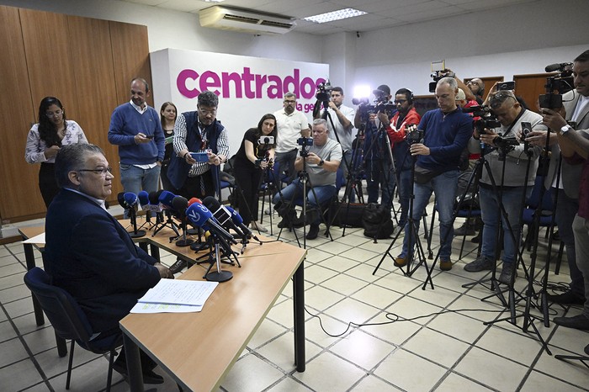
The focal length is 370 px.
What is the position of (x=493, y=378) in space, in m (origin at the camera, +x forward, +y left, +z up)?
(2.01, -1.07, -0.98)

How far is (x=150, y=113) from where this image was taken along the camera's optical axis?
142 inches

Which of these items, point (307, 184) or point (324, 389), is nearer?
point (324, 389)

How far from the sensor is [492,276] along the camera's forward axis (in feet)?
9.76

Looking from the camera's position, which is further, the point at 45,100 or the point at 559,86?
the point at 45,100

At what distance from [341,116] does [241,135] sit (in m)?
1.86

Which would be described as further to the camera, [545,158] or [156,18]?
[156,18]

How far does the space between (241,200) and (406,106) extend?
7.37ft

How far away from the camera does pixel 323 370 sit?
6.91 feet

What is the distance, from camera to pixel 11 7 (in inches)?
164

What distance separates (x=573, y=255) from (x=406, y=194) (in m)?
1.70

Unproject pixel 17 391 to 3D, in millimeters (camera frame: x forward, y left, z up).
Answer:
(1986, 1469, -1036)

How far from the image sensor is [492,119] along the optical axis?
262cm

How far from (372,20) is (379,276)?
552 centimetres

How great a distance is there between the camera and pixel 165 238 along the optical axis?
2.40 meters

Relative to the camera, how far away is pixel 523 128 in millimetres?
2477

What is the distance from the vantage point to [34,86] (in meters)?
4.43

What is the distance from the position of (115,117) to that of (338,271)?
8.10 feet

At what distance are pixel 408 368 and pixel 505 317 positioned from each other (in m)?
0.97

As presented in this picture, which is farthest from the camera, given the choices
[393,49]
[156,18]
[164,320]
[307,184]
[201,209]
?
[393,49]

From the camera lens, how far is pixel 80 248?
1.50m

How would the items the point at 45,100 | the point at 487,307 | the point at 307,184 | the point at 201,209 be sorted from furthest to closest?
the point at 307,184 > the point at 45,100 > the point at 487,307 > the point at 201,209

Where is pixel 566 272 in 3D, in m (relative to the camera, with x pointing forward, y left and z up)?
(3.36, -2.44, -0.68)
